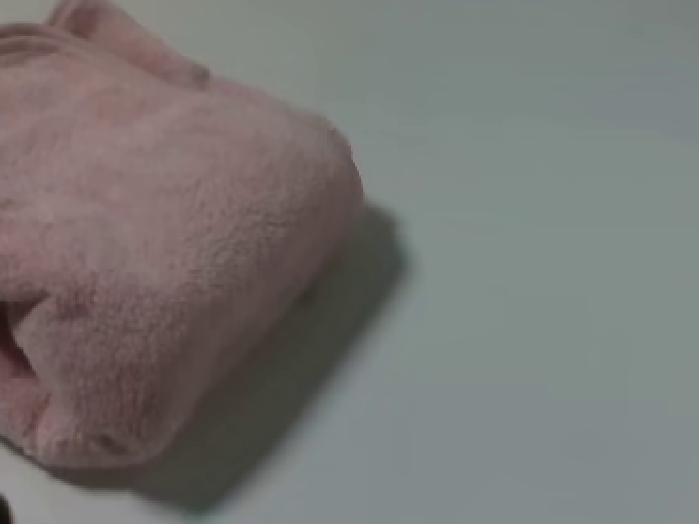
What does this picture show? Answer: A folded pink towel lies on a plain, pale surface and casts a shadow to its lower right.
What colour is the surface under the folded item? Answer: Pale greenish grey
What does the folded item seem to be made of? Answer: Soft, fluffy terry cloth
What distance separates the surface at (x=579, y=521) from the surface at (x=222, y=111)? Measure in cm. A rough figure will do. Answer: 21 cm.
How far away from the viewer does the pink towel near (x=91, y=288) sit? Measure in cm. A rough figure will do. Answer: 38 cm.
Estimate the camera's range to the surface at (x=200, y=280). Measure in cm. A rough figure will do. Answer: 39 cm.
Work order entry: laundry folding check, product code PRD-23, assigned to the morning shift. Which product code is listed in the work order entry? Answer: The product code listed is PRD-23.
